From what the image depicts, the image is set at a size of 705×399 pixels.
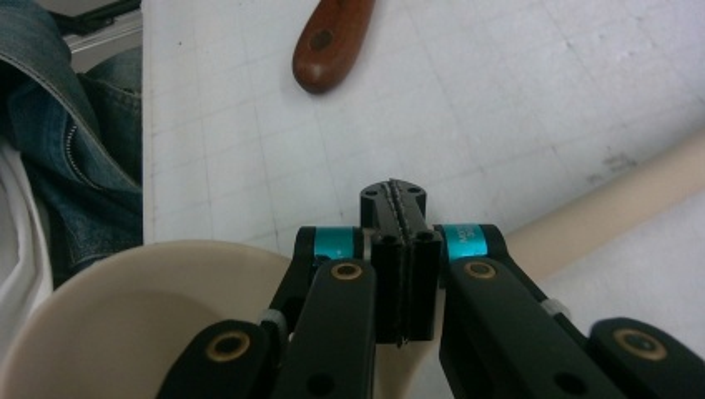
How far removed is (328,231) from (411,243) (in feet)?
0.06

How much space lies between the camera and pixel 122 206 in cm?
25.3

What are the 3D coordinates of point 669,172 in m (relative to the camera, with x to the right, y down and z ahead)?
(0.081, -0.007, 0.092)

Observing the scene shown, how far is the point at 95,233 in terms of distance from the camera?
0.23 meters

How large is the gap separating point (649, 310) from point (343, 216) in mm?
90

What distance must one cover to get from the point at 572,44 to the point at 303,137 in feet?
0.34

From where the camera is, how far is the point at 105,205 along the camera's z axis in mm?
246

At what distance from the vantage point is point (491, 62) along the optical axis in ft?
0.44

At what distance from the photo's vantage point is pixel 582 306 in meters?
0.10

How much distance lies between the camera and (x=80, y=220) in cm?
22.7

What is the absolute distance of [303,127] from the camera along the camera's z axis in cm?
13.9

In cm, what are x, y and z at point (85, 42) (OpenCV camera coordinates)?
(-93.1, -54.6, 125.1)

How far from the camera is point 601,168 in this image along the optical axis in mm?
112

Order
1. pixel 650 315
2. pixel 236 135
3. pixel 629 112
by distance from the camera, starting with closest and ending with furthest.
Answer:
1. pixel 650 315
2. pixel 629 112
3. pixel 236 135

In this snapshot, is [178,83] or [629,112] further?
[178,83]

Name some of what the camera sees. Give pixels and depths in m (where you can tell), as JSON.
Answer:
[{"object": "handle", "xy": [624, 200], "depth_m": 0.091}, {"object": "pale bowl", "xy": [125, 316]}]

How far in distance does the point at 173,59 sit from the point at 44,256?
0.472 ft

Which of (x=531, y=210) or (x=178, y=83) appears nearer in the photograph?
(x=531, y=210)
